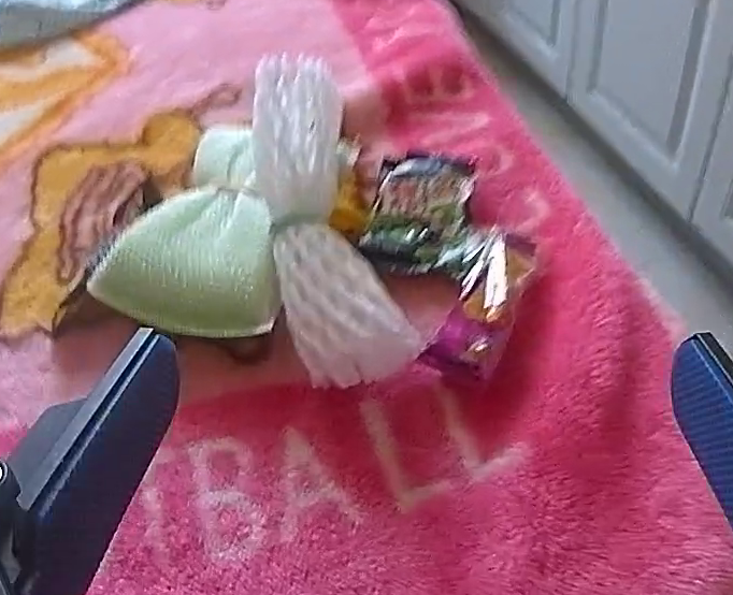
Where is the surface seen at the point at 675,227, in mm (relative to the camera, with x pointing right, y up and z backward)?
(536, 108, -1056)

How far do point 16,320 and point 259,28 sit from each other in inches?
12.25

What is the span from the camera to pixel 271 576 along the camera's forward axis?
209 mm

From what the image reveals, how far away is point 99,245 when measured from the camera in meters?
0.324

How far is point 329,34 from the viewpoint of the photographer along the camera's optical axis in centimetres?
46.5

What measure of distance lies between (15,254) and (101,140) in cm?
10.6

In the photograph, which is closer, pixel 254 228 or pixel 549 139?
pixel 254 228

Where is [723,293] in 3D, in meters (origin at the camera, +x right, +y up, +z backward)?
(0.573, -0.015, -0.959)

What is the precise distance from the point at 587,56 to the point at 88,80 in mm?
932

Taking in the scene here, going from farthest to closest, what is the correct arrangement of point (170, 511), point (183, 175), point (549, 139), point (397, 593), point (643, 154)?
1. point (549, 139)
2. point (643, 154)
3. point (183, 175)
4. point (170, 511)
5. point (397, 593)

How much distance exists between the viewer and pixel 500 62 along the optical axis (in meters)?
1.486

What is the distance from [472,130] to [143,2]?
366mm

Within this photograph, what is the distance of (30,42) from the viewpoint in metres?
0.503

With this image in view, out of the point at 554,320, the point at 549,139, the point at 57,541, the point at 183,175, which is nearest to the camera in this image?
the point at 57,541

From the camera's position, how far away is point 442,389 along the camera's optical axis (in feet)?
0.842

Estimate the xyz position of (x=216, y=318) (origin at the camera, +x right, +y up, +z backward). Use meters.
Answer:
(-0.059, -0.010, -0.258)

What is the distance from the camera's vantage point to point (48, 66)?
47.0 cm

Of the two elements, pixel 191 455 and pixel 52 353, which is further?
pixel 52 353

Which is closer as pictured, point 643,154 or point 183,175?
point 183,175

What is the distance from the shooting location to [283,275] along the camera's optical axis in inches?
10.13

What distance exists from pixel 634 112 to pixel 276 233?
0.932 m

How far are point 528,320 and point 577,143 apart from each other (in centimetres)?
108.6

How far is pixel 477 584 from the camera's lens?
0.199m
